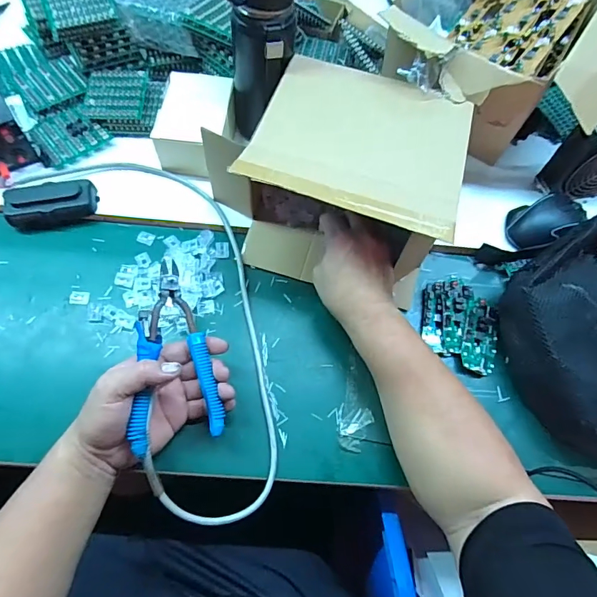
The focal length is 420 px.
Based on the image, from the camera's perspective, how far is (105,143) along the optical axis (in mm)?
595

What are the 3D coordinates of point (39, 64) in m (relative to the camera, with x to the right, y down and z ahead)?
(-0.386, -0.349, 0.631)

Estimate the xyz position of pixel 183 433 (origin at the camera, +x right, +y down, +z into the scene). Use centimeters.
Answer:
(-12.0, 14.0, 44.1)

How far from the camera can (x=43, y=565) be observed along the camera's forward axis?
350mm

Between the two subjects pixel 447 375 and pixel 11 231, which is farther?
pixel 11 231

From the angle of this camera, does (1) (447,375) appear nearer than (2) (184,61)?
Yes

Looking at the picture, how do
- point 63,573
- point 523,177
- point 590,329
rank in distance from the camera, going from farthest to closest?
point 523,177, point 590,329, point 63,573

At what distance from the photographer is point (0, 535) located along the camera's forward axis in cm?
34.6

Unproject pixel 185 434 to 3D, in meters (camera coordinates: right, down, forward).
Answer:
(-0.118, 0.142, 0.441)

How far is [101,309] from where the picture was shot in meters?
0.50

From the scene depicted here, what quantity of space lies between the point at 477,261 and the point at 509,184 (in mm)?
140

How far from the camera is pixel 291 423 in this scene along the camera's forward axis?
0.46 m

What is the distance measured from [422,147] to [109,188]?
0.40 metres

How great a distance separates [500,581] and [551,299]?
28.1cm

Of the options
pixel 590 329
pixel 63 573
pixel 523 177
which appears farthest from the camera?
pixel 523 177

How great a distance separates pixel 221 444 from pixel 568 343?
38.6 cm

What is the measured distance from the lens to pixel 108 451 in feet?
1.28

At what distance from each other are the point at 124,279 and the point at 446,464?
1.355 feet

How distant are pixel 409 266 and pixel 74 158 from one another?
0.47 meters

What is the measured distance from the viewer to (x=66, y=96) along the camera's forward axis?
1.998 ft

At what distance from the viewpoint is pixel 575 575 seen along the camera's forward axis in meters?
0.33

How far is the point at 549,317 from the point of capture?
1.502 feet

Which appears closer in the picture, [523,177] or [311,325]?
[311,325]
